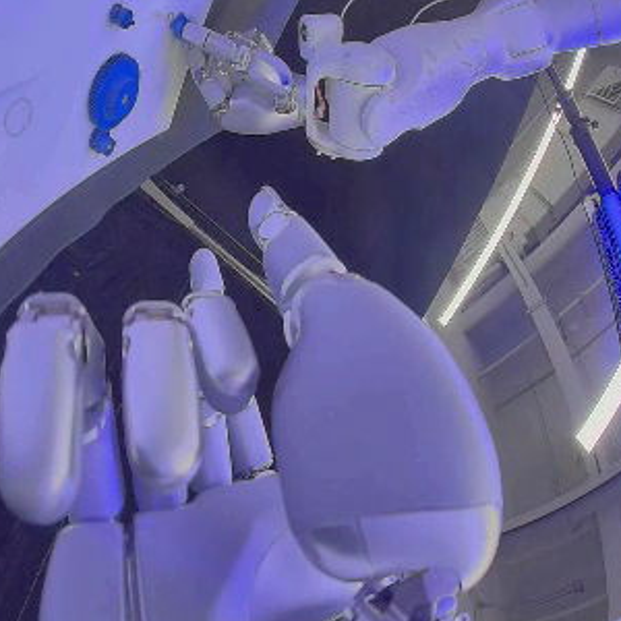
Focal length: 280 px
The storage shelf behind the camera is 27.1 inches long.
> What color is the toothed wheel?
Blue
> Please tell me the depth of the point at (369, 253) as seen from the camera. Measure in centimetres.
Around 122.2 centimetres.
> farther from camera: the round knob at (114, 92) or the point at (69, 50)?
The round knob at (114, 92).
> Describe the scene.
A pale robotic hand with its fingers curled fills the foreground, and a second robotic arm and hand reach toward a light-colored surface at the upper left. A gear and a few smaller parts sit on that surface. The right side shows an indoor space with bright light strips, and the whole image has a bluish-purple tint.
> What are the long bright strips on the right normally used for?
Lighting the room
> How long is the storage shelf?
27.1 inches
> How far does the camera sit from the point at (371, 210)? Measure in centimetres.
Around 116.3 centimetres.
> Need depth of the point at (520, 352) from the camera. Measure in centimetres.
Around 224.6 centimetres.
